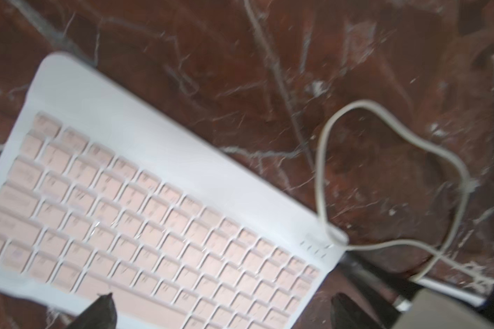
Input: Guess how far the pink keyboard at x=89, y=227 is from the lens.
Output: 0.161 m.
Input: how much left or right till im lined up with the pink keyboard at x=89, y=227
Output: Left by 0.091 m.
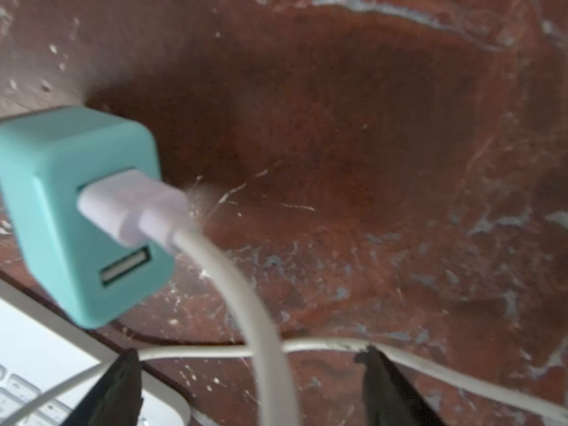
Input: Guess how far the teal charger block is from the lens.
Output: 0.070 m.
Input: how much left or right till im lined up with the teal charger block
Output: Left by 0.040 m.
